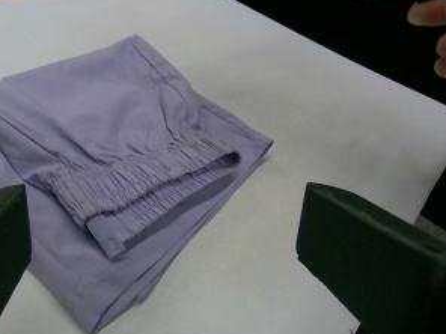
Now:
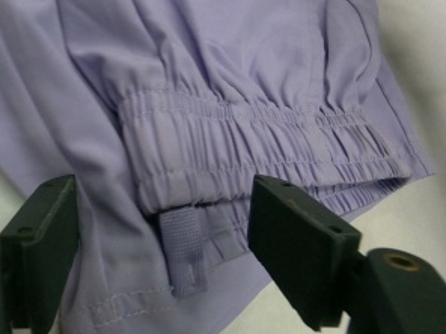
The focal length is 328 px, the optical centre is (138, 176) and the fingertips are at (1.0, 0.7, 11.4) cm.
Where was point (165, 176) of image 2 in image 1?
[80, 206]
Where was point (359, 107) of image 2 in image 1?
[194, 131]
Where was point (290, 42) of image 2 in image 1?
[144, 120]
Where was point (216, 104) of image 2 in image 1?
[102, 168]
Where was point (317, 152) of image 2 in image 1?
[168, 164]
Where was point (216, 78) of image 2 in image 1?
[98, 157]
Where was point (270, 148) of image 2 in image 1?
[138, 174]
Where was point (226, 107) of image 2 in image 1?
[109, 167]
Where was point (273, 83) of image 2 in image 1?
[138, 144]
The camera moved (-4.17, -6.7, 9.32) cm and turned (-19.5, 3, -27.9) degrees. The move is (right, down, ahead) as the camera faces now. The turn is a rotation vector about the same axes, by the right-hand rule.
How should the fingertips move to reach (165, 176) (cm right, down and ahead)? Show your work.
In image 1: (80, 206)
Lens distortion: small
With the camera's turn undone = (80, 206) rotated by (19.5, -3, 27.9) degrees = (80, 59)
Disparity in y = 59 − 176 = -117 px
Pixels from centre = 59 − 176 = -117 px
Depth = (focal length × move down − pixels from centre × move ahead) / disparity = (328 × (-6.7) − (-117) × 9.32) / (-117) = (-2197.6 − (-1090.44)) / (-117) = -1107.16 / (-117) = 9.5 cm
Right of the camera = (x − centre x) × depth / focal length = (165 − 138) × 9.5 / 328 = 0.8 cm
Down from the camera = (y − centre y) × depth / focal length = (176 − 176) × 9.5 / 328 = 0.0 cm
From the fingertips = (right, down, depth) − fingertips = (0.8, 0.0, 9.5) − (1.0, 0.7, 11.4) = (-0.2, -0.7, -1.9) cm
Between the fingers? maybe
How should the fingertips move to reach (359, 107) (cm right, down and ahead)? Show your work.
In image 1: (194, 131)
Lens distortion: small
With the camera's turn undone = (194, 131) rotated by (19.5, -3, 27.9) degrees = (226, 45)
Disparity in x = 226 − 359 = -133 px
Pixels from centre = 226 − 138 = 88 px
Depth = (focal length × move right − pixels from centre × move ahead) / disparity = (328 × (-4.17) − 88 × 9.32) / (-133) = (-1367.76 − 820.16) / (-133) = -2187.92 / (-133) = 16.5 cm
Right of the camera = (x − centre x) × depth / focal length = (359 − 138) × 16.5 / 328 = 11.1 cm
Down from the camera = (y − centre y) × depth / focal length = (107 − 176) × 16.5 / 328 = -3.5 cm
From the fingertips = (right, down, depth) − fingertips = (11.1, -3.5, 16.5) − (1.0, 0.7, 11.4) = (10.1, -4.2, 5.1) cm
Between the fingers? no
